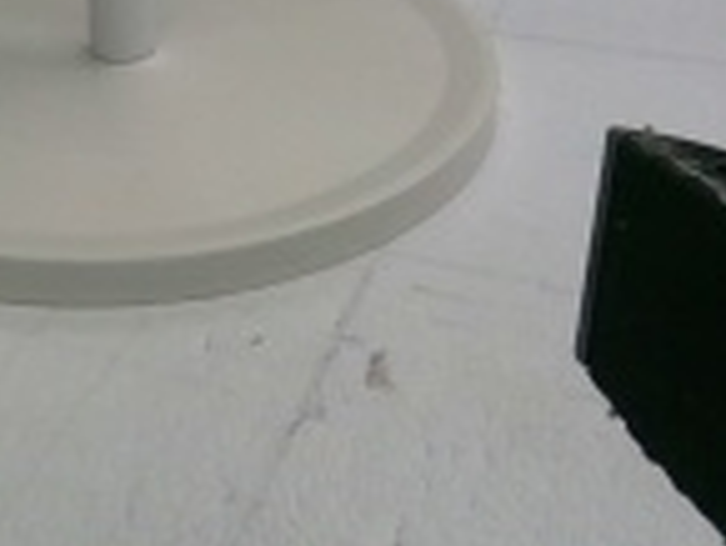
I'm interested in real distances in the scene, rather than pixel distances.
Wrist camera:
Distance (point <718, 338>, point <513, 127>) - 0.214 meters
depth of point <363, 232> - 0.251 meters
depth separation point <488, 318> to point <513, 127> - 0.065 meters
